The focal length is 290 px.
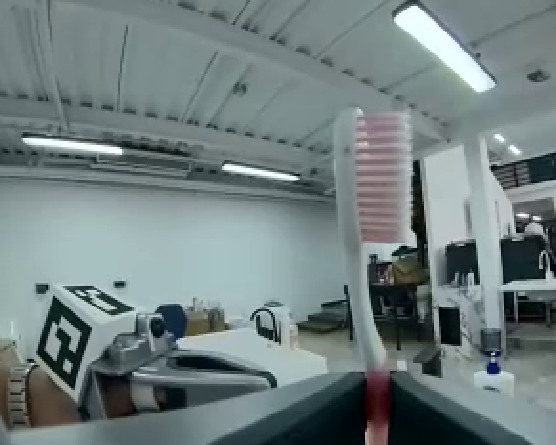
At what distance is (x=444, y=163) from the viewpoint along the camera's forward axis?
3.78 m

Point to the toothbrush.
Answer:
(362, 298)

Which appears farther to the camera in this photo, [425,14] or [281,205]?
[281,205]

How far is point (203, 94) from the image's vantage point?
2918 mm

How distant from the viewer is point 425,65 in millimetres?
2174

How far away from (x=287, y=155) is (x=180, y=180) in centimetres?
182.4

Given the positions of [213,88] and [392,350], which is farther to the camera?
[392,350]

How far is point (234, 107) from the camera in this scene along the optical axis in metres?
3.17

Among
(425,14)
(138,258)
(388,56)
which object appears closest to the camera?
(425,14)

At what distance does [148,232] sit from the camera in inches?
185.93

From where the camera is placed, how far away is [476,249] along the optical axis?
2698mm

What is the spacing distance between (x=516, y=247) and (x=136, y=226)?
17.470ft

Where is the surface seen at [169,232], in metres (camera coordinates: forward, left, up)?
(4.847, 1.760, -0.144)

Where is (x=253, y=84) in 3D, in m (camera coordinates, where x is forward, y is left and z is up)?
(2.757, 0.289, 1.312)

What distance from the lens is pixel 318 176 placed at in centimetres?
490.3

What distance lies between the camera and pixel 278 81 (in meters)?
2.67

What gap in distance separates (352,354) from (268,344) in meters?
1.69

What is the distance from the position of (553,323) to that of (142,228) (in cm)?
569.8
